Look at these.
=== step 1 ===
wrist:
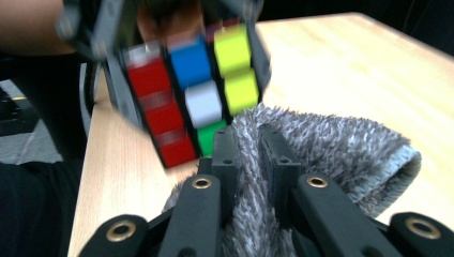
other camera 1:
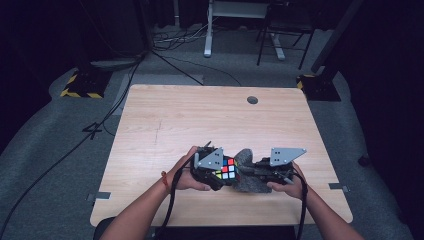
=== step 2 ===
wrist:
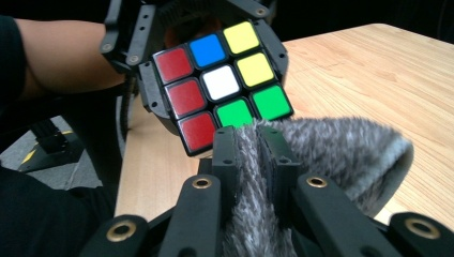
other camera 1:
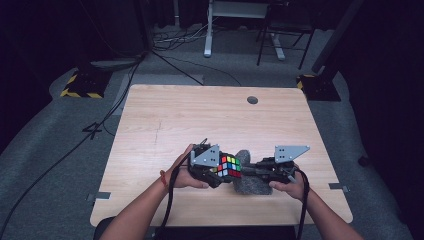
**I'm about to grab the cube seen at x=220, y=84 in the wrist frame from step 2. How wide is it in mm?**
approx. 16mm

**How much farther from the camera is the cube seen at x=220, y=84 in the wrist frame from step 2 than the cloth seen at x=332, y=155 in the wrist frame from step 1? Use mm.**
41mm

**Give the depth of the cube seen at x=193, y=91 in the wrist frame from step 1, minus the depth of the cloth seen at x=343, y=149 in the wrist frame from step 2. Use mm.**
29mm

